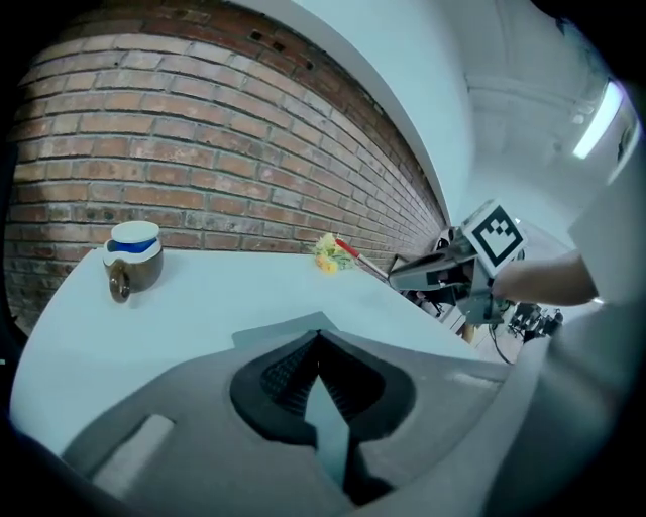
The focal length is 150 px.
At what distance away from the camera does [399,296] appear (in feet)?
1.52

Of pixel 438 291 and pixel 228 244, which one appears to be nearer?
pixel 438 291

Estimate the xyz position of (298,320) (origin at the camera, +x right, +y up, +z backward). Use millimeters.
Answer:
(-32, -103, -227)

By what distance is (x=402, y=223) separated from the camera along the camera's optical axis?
1118 millimetres

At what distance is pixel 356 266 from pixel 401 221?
2.615ft

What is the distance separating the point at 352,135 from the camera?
0.53 meters

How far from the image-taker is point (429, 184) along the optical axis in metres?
1.14

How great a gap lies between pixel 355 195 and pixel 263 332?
26.90 inches

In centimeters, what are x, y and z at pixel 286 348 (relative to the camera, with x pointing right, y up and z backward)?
(-1.8, -5.3, -7.7)

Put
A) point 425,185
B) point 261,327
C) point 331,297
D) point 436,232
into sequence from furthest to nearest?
point 436,232 > point 425,185 > point 331,297 > point 261,327

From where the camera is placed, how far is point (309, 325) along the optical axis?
0.22 m

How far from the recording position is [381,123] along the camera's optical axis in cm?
56.6

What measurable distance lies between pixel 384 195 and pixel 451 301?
77.6 centimetres

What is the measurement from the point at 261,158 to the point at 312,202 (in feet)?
0.80

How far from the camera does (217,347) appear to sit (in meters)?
0.15

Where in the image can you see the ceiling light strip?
(596, 120)

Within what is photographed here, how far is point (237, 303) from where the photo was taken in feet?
0.75

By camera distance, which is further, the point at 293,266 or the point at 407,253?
the point at 407,253
